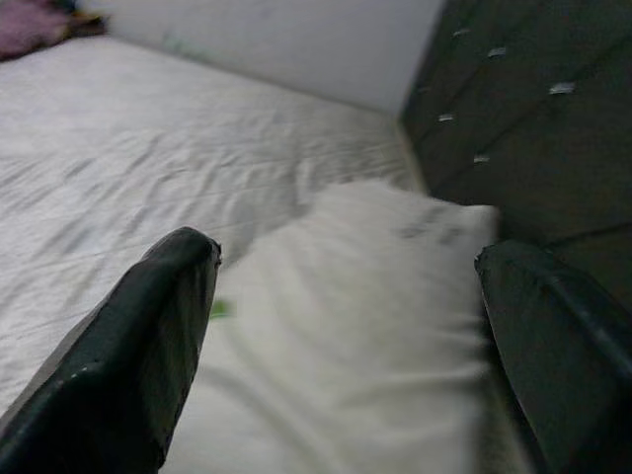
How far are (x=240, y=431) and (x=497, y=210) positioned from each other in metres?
0.551

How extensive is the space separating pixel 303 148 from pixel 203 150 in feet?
0.853

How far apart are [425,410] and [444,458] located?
0.037 metres

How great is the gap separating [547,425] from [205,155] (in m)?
0.882

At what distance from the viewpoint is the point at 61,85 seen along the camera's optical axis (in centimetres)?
97.2

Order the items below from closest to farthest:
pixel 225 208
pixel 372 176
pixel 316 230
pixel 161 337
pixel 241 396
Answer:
pixel 161 337, pixel 241 396, pixel 316 230, pixel 225 208, pixel 372 176

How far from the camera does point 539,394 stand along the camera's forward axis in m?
0.078

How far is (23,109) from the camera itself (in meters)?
0.848

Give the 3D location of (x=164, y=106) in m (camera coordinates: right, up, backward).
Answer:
(-0.385, 0.327, -1.029)

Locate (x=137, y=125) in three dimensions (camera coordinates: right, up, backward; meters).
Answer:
(-0.401, 0.244, -0.910)

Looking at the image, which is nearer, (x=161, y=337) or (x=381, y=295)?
(x=161, y=337)

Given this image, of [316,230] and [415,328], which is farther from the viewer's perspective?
[316,230]

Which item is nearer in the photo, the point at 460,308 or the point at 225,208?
the point at 460,308

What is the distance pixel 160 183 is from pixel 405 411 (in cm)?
61.7

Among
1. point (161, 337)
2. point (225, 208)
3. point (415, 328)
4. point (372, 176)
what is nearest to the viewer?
point (161, 337)

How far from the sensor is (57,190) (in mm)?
669

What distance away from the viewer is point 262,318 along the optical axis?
376mm

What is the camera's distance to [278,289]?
1.329 ft

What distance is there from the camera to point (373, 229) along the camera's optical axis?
516 mm

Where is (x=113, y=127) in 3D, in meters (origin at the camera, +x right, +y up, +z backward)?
(-0.441, 0.232, -0.879)

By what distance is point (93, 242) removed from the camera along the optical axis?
1.956 feet

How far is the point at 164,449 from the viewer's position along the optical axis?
0.248 feet

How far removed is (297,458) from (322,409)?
0.038 m
